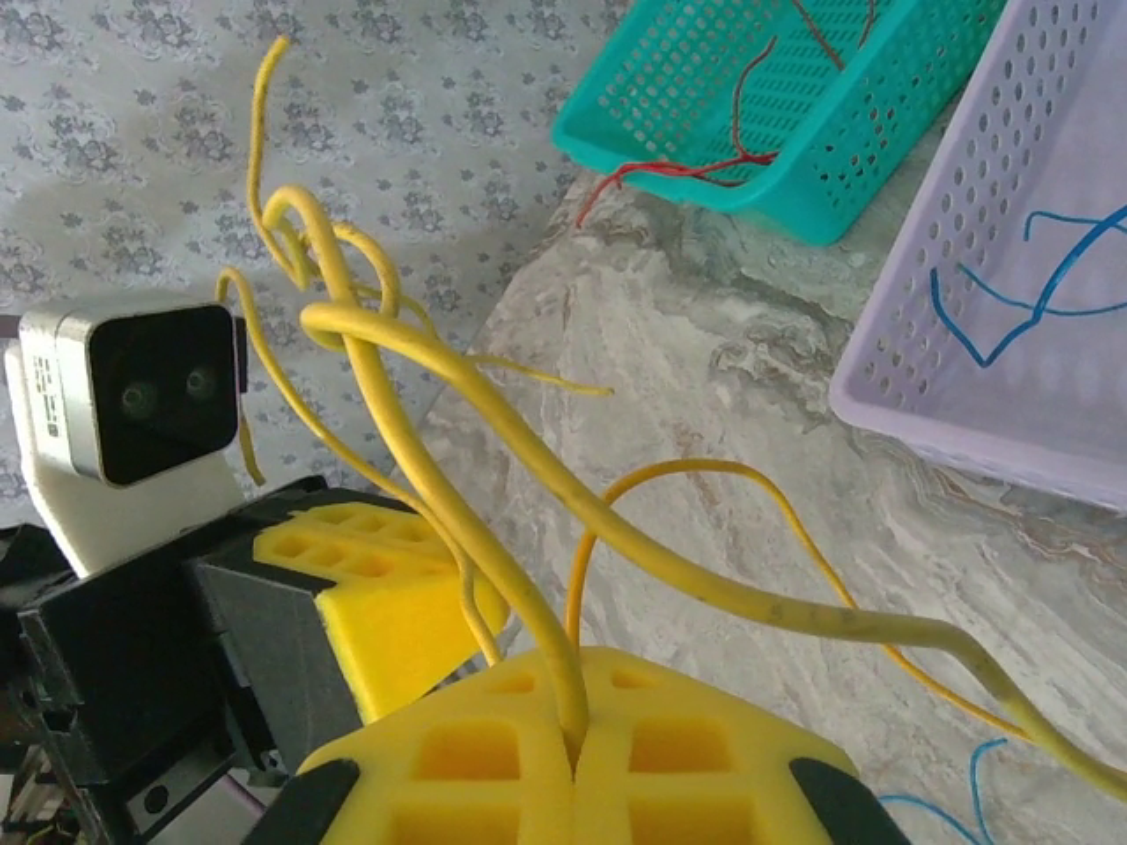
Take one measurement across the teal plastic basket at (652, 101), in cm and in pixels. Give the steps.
Real size ~ 26.4 cm
Opposite edges: (557, 122), (930, 122)
Size in the image = 930 - 557 = 373 px
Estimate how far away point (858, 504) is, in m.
0.359
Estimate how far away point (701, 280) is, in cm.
50.9
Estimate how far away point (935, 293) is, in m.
0.321
